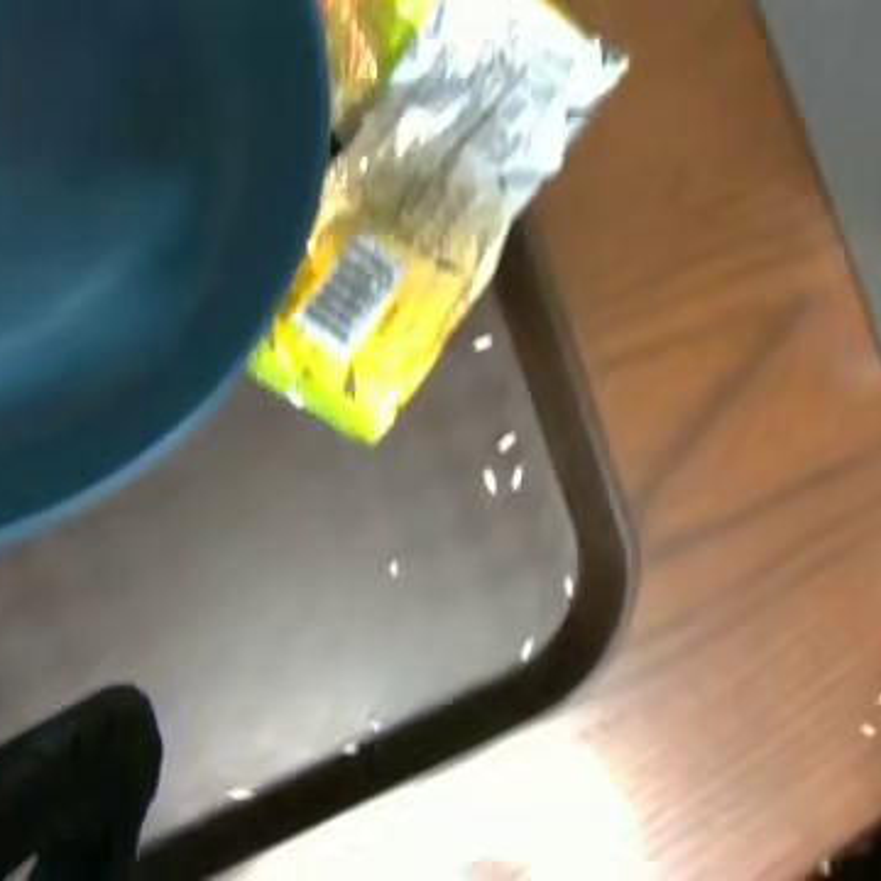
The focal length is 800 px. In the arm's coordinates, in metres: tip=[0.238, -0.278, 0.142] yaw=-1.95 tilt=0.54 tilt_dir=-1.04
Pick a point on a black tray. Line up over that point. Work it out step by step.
Black tray: pixel (331, 664)
Where the gripper would land: (358, 535)
Gap right in the image ≈ -0.009 m
Gap up in the image ≈ -0.038 m
Image right, in the arm's axes = (cos(yaw), sin(yaw)) = (cos(-1.95), sin(-1.95)) = (-0.370, -0.929)
Image up, in the arm's axes = (-sin(yaw), cos(yaw)) = (0.929, -0.370)
Move = gap right · image right + gap up · image up = -0.009 · (-0.370, -0.929) + (-0.038) · (0.929, -0.370) = (-0.032, 0.022) m
Goal = tip + move = (0.238, -0.278) + (-0.032, 0.022) = (0.206, -0.256) m
Length of the move = √((-0.032)² + 0.022²) = 0.039 m
Lined up to begin with (within 0.02 m)? 0.039 ≥ 0.02, so no
